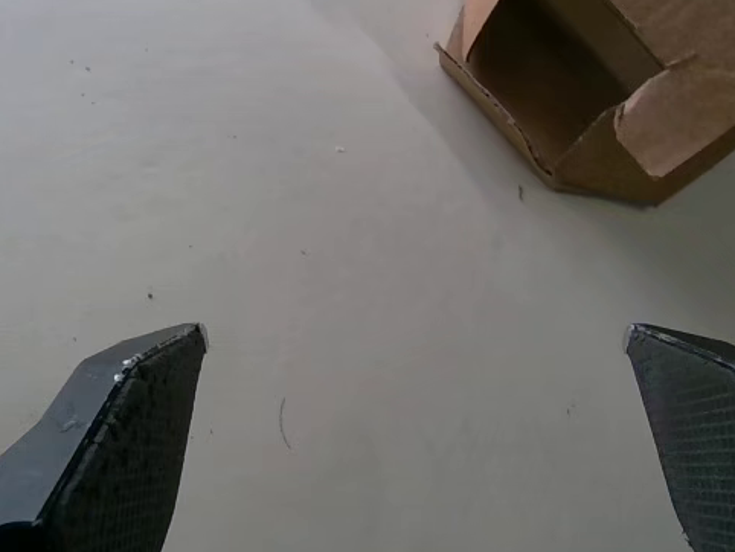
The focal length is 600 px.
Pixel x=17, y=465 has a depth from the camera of 6.0 centimetres.
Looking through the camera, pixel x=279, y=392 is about 13.0 centimetres away.
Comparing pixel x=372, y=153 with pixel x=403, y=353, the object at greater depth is pixel x=372, y=153.
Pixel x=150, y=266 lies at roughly 13.7 centimetres from the camera.
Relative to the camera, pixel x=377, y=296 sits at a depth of 15.0 centimetres.
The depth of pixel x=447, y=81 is 19.2 centimetres.
